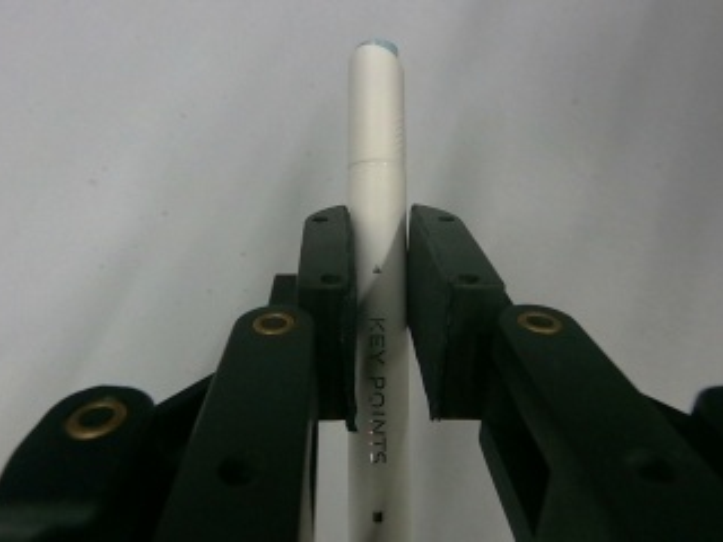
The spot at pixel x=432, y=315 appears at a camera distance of 8.4 cm.
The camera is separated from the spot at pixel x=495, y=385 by 7.8 cm.
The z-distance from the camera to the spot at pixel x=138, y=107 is 17.1 cm.
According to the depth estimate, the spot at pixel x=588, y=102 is 17.4 cm from the camera.
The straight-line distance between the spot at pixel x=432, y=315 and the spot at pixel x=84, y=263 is 12.4 cm.
